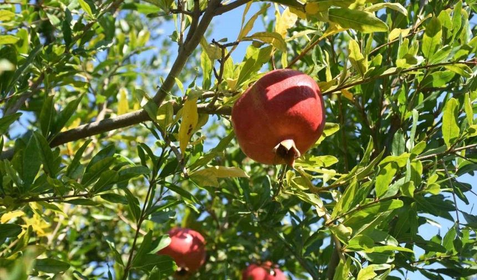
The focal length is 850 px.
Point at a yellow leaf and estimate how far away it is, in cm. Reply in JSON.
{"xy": [216, 174], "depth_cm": 80.3}
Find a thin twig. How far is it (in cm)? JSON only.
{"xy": [452, 191], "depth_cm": 82.0}
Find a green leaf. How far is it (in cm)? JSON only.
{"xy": [357, 20], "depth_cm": 73.8}
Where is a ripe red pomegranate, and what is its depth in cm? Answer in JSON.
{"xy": [279, 116], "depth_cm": 72.9}
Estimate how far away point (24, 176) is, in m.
0.772
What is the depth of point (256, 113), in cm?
73.8
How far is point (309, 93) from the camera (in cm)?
74.7
